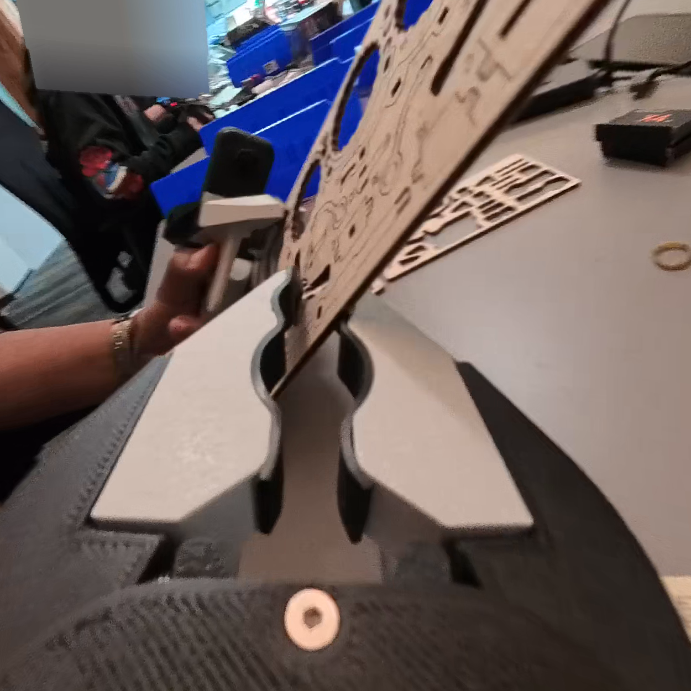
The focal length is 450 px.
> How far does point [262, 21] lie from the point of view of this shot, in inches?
87.9 inches
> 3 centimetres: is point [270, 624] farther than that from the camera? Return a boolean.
true
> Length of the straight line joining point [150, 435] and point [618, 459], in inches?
7.9 inches
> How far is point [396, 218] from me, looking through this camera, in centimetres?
9.5 centimetres
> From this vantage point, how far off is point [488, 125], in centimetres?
7.3 centimetres
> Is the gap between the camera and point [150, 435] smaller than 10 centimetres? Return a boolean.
true
